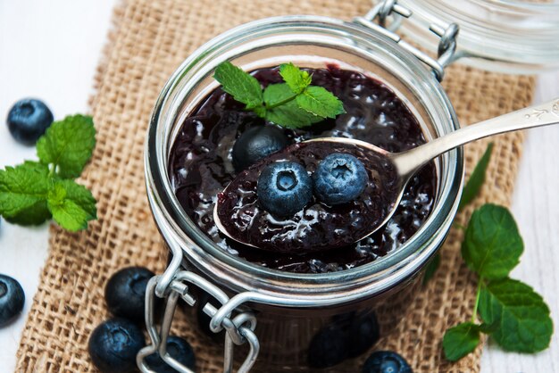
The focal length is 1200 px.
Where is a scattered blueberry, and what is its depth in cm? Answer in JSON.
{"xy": [339, 178], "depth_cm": 31.4}
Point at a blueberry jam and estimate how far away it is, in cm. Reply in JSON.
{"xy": [359, 121], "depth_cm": 34.5}
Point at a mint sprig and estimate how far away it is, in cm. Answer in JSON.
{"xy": [494, 282], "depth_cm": 38.4}
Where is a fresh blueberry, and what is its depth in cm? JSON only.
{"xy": [284, 188], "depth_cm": 31.2}
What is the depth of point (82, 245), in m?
0.39
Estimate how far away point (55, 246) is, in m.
0.39
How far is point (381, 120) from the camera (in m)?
0.34
